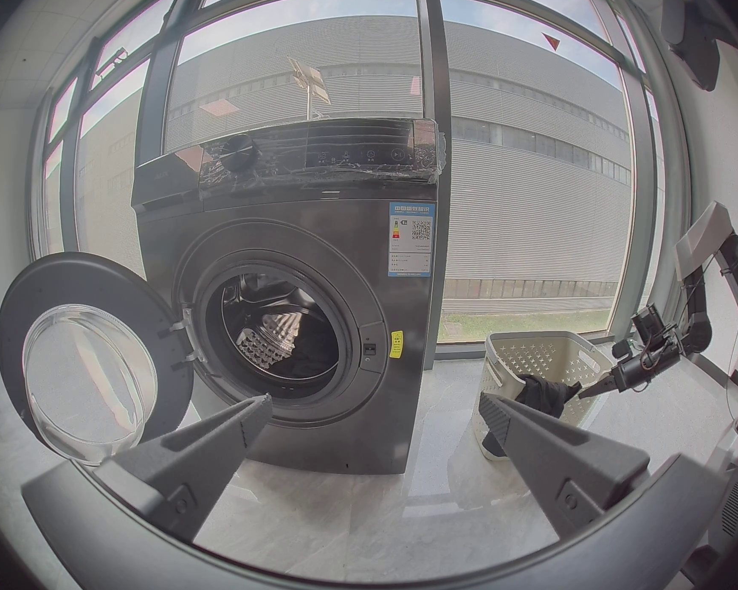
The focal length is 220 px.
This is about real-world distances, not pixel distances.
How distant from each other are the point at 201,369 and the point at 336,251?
1.440ft

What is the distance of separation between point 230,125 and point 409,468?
5.038 feet

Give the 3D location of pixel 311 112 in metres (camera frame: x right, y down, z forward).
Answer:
(-0.241, -0.753, 0.727)

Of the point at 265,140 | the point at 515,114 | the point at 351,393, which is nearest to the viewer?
the point at 265,140

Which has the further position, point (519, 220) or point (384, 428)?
point (519, 220)

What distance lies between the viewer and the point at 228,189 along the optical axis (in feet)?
0.937

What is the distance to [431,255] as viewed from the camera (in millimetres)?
321

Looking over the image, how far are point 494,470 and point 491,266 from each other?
83.3 centimetres

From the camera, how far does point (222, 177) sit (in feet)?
0.909

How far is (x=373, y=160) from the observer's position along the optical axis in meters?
0.269

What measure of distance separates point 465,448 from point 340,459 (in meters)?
0.414

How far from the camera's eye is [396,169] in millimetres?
271

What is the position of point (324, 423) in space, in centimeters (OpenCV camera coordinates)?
(-10.2, 29.5, 45.9)

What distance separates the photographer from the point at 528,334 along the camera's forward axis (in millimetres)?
637

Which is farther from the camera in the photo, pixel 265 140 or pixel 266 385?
pixel 266 385

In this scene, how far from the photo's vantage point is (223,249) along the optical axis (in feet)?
1.093

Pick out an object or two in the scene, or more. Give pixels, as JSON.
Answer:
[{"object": "swung-open door", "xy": [91, 344]}, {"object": "drum", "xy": [273, 339]}]

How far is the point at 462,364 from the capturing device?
1048mm
